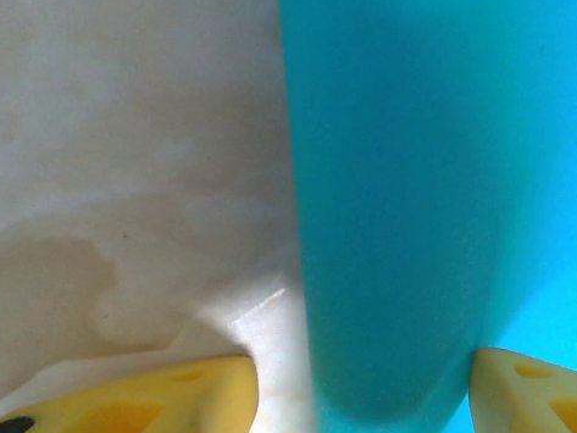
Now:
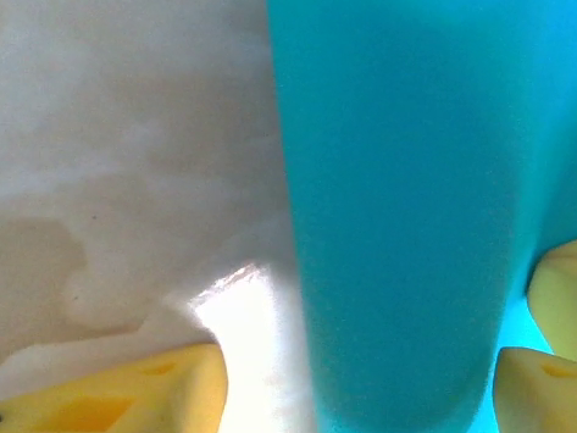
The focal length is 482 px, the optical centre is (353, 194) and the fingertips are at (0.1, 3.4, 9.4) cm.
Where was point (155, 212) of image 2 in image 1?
[185, 232]
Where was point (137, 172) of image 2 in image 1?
[166, 191]
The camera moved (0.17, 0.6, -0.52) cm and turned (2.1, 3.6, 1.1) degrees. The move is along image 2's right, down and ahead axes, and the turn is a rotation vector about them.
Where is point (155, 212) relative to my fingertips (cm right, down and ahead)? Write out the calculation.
Same point in image 1: (185, 232)
Lens distortion: small
Without the rotation = (185, 232) rotated by (-2.1, -3.6, -1.1) degrees = (150, 255)
Shift in y = 255 - 212 = 43 px
Pixels from centre = 255 - 194 = 61 px
Depth = (focal length * move down - pixels from centre * move ahead) / shift = (482 * 0.6 - 61 * (-0.52)) / 43 = (289.2 - (-31.72)) / 43 = 320.92 / 43 = 7.5 cm
Right of the camera = (x - centre x) * depth / focal length = (155 - 353) * 7.5 / 482 = -3.1 cm
Down from the camera = (y - centre y) * depth / focal length = (212 - 194) * 7.5 / 482 = 0.3 cm
From the fingertips = (right, down, depth) - fingertips = (-3.1, 0.3, 7.5) - (0.1, 3.4, 9.4) = (-3.2, -3.1, -1.9) cm
Between the fingers? no
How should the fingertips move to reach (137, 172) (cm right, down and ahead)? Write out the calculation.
Same point in image 1: (166, 191)
Lens distortion: small
Without the rotation = (166, 191) rotated by (-2.1, -3.6, -1.1) degrees = (130, 213)
Shift in y = 213 - 172 = 41 px
Pixels from centre = 213 - 194 = 19 px
Depth = (focal length * move down - pixels from centre * move ahead) / shift = (482 * 0.6 - 19 * (-0.52)) / 41 = (289.2 - (-9.88)) / 41 = 299.08 / 41 = 7.3 cm
Right of the camera = (x - centre x) * depth / focal length = (137 - 353) * 7.3 / 482 = -3.3 cm
Down from the camera = (y - centre y) * depth / focal length = (172 - 194) * 7.3 / 482 = -0.3 cm
From the fingertips = (right, down, depth) - fingertips = (-3.3, -0.3, 7.3) - (0.1, 3.4, 9.4) = (-3.4, -3.7, -2.1) cm
Between the fingers? no
